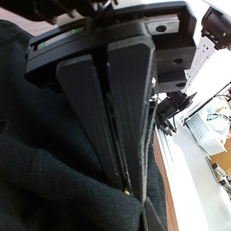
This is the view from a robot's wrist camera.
- the spot at [139, 105] camera distance: 7 cm
- the spot at [127, 126] camera distance: 7 cm
- the spot at [131, 158] camera distance: 7 cm
- the clothing @ [28, 183] camera distance: 6 cm
- the spot at [195, 144] camera distance: 71 cm
- the spot at [55, 38] camera distance: 8 cm
